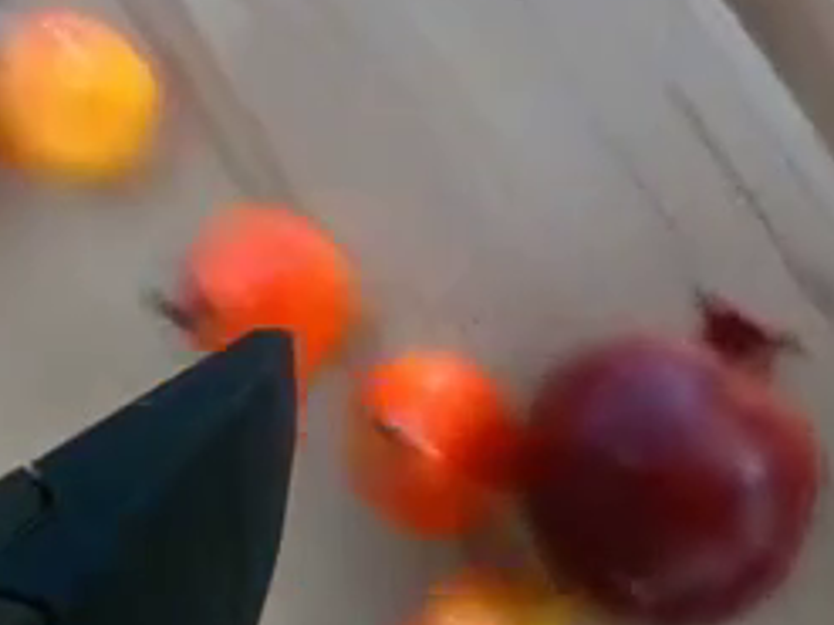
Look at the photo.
Query: i wonder if the dark red pomegranate @ (666, 444) is wider than 2 cm
Result: yes
Query: What's the depth to the dark red pomegranate @ (666, 444)? Answer in a sentence.
Result: By my estimate, the dark red pomegranate @ (666, 444) is 16 cm from the camera.
